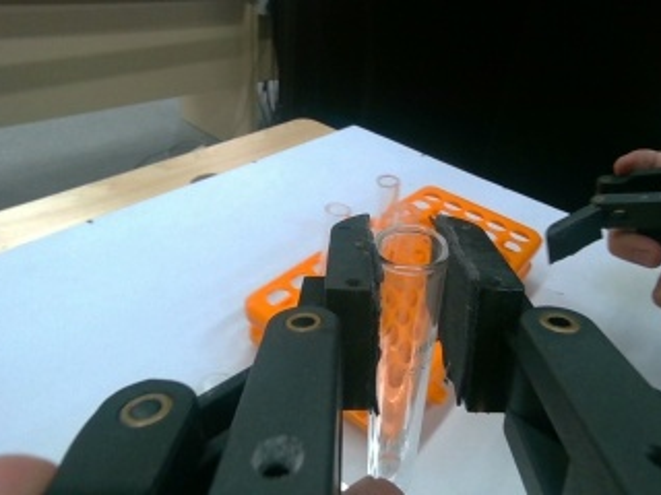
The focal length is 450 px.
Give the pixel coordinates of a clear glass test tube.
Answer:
(405, 341)

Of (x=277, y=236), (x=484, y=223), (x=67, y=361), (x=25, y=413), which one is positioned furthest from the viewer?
(x=277, y=236)

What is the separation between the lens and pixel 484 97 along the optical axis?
3.772 ft

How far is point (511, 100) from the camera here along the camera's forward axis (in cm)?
109.9

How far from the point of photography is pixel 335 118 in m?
1.518

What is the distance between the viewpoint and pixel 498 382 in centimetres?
8.2

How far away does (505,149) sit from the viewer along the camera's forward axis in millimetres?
1151

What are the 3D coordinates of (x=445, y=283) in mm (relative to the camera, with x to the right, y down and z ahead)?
(25, 8, 95)

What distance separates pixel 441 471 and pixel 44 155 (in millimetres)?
2038

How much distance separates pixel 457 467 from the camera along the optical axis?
10.34 inches

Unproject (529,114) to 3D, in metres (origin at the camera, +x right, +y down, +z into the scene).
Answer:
(0.492, -0.329, 1.075)

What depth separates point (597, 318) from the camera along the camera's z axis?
373 millimetres

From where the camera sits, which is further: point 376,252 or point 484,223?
point 484,223

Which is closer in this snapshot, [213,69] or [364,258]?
[364,258]

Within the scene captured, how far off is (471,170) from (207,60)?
1104 mm

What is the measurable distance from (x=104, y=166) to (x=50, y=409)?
174.8 centimetres

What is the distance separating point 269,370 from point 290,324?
0.012m

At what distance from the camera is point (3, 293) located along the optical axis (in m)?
0.351
